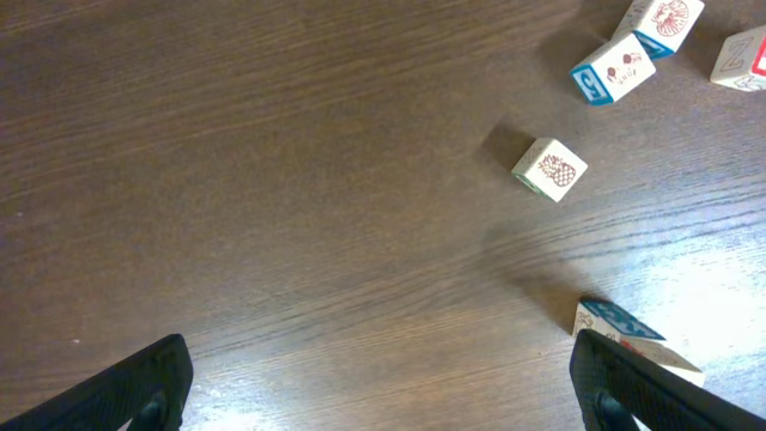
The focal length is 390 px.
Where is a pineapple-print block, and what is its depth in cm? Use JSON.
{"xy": [548, 169], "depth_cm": 25.2}
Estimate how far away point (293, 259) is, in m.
0.298
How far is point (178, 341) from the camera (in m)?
0.091
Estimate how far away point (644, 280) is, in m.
0.294
